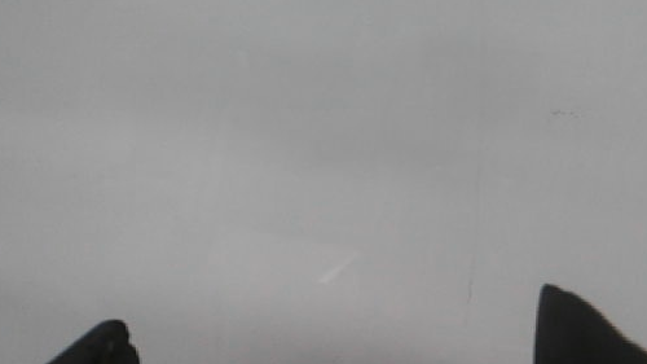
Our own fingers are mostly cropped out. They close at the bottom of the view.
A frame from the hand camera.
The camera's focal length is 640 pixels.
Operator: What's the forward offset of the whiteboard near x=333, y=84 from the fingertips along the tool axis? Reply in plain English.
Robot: Around 7.1 inches forward.
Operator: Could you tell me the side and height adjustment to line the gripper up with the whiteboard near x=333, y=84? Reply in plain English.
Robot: Needs 0.1 inches left and 0.6 inches up to point at the whiteboard near x=333, y=84.
